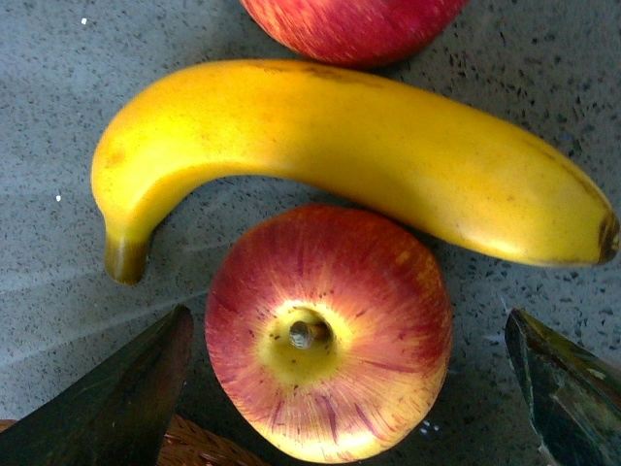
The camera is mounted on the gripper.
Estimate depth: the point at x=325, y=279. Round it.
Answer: It's about 4 inches away.
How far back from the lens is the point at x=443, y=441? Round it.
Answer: That's 6 inches.
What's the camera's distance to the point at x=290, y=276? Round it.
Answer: 4 inches, roughly.
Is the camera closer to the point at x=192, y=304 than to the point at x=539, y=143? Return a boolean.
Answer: false
